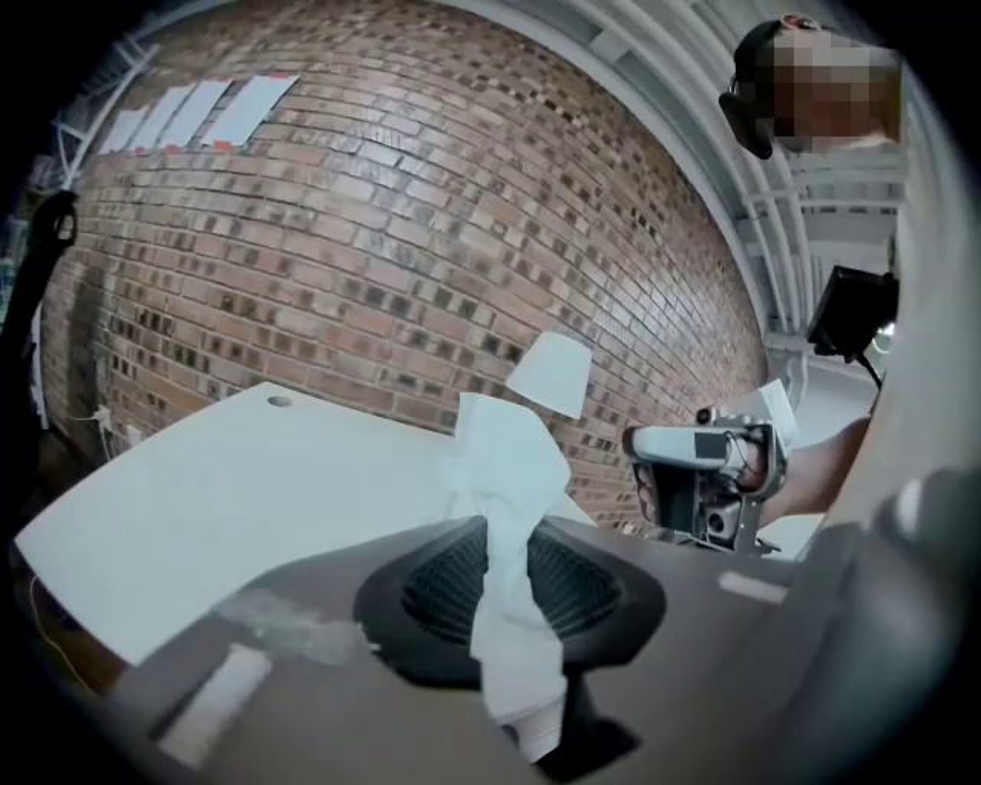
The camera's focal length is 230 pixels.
the depth at the lamp?
a: 11.1 centimeters b: 5.3 centimeters c: 23.3 centimeters d: 49.1 centimeters
=> d
Judging by the image, how wide do you think the lamp is?
a: 23.0 centimeters b: 7.3 centimeters c: 10.7 centimeters d: 15.7 centimeters
=> d
